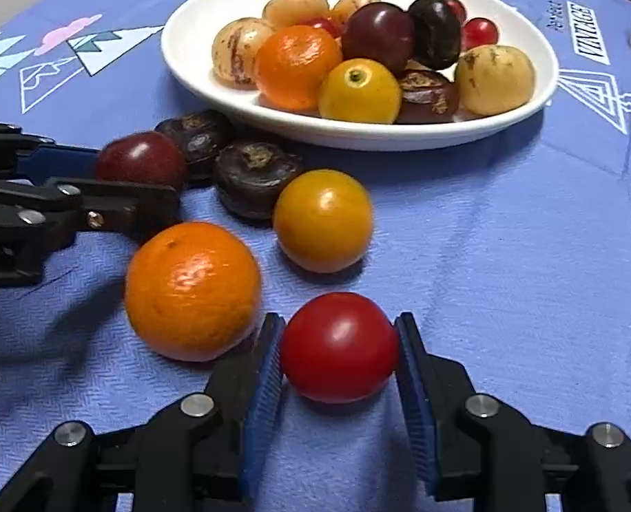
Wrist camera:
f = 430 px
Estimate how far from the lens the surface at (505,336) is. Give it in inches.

~5.8 inches

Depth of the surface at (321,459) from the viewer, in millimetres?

~125 millimetres

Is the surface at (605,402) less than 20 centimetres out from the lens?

yes

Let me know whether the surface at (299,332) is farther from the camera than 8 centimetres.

yes

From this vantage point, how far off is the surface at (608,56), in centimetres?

~29.3 centimetres

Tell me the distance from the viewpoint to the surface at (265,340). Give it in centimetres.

~10.6 centimetres

